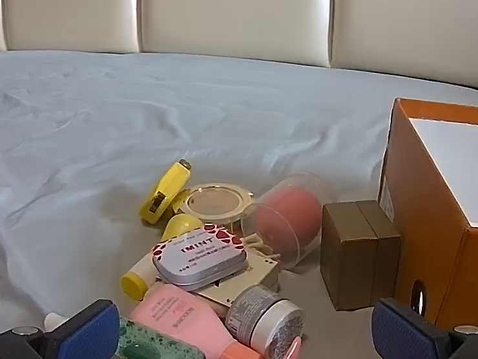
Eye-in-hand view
how wide the mint tin at column 201, row 255 is?
approx. 2in
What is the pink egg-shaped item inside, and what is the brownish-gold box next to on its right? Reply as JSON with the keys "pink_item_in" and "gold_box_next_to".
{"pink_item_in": "clear plastic case", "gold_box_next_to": "orange box"}
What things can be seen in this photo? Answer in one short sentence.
There is a mint tin, a round compact, a pink sponge in a clear case, a yellow tool, a pink bottle, a green patterned item, a silver-lidded jar and some boxes on a grey sheet.
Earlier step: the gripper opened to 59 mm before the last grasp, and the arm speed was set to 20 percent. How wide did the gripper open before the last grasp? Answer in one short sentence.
The gripper opened to 59 mm.
Which is at less depth: the silver jar at column 264, row 321 or the yellow tube at column 167, row 184?
the silver jar
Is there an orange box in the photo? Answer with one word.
Yes
